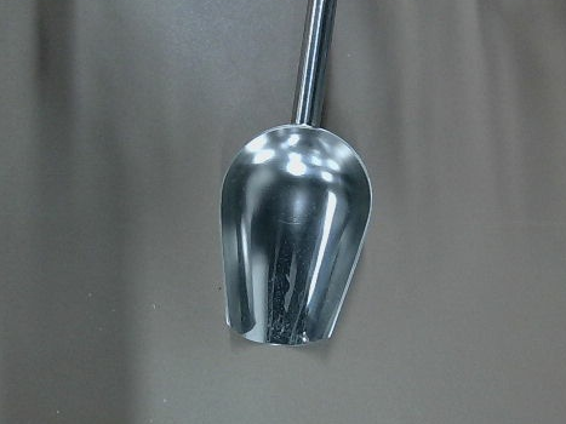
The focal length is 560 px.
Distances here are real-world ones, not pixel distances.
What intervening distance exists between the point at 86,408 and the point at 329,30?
0.962 ft

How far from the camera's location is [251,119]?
399 mm

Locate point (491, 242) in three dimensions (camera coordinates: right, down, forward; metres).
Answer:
(0.151, 0.022, 0.403)

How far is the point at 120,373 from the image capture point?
373 mm

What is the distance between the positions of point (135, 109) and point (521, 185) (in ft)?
0.926

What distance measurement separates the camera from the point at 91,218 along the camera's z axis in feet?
1.256

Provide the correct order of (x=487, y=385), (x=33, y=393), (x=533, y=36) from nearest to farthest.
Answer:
(x=33, y=393), (x=487, y=385), (x=533, y=36)

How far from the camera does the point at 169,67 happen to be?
399 millimetres

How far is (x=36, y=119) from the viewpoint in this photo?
1.270ft

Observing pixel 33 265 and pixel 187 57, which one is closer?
pixel 33 265

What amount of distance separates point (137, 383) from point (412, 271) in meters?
0.205

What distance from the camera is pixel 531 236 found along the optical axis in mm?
406

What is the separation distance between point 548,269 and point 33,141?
0.374 meters

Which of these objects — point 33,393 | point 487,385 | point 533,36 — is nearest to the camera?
point 33,393

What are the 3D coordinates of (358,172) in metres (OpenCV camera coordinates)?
(0.048, -0.025, 0.356)

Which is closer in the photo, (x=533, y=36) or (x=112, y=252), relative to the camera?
(x=112, y=252)

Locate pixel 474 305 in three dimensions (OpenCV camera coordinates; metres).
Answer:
(0.137, 0.067, 0.397)

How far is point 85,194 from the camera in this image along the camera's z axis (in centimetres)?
38.4

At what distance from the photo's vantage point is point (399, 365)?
388 millimetres

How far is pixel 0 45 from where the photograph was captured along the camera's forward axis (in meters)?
0.391

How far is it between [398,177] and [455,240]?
61 mm

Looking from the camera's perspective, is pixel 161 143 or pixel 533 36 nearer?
pixel 161 143
